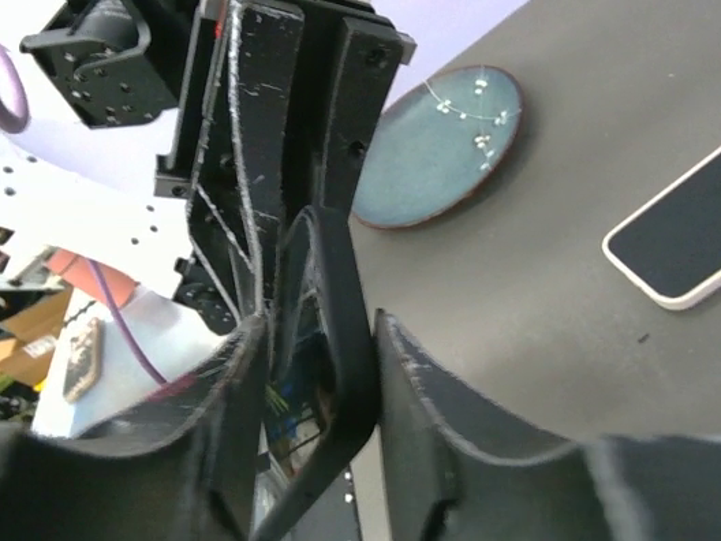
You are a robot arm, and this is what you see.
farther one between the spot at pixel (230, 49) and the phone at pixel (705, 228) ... The phone at pixel (705, 228).
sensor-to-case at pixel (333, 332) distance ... 0.139 metres.
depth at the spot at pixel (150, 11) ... 0.246 metres.
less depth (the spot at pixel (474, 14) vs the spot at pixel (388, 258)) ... The spot at pixel (388, 258).
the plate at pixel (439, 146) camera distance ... 0.568 metres.
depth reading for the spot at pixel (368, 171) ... 0.607 metres.
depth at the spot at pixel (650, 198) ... 0.396 metres.
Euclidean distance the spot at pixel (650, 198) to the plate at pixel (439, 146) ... 0.229 metres.
